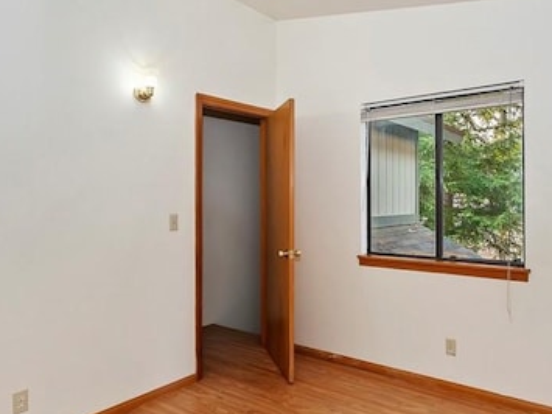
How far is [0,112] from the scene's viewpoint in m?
2.42

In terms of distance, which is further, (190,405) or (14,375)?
(190,405)

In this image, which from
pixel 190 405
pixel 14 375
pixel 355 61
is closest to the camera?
pixel 14 375

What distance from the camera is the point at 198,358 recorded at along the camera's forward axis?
336 cm

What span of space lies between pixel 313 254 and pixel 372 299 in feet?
2.06

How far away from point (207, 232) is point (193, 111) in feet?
5.63

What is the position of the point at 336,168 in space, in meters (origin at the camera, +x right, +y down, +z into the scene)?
(0.49, -0.30, 3.69)

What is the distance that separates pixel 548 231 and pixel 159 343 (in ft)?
8.26

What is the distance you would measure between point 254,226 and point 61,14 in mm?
2662

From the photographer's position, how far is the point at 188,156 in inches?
131

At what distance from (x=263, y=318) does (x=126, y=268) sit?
158 cm

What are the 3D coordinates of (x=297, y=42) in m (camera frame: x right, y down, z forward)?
(0.19, -1.33, 3.84)

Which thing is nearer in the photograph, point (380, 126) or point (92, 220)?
point (92, 220)

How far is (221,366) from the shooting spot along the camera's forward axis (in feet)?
12.0

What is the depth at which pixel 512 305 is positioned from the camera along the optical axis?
9.21ft

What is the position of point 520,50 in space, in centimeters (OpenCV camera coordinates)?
(149, -95, 276)

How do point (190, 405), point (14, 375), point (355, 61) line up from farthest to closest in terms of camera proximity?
point (355, 61) > point (190, 405) > point (14, 375)

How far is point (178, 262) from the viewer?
3265mm

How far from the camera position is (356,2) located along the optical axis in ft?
10.7

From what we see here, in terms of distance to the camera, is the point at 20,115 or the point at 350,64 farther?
the point at 350,64

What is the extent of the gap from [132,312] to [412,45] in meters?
2.54

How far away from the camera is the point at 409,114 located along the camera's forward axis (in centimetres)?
327

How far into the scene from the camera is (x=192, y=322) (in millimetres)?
3355
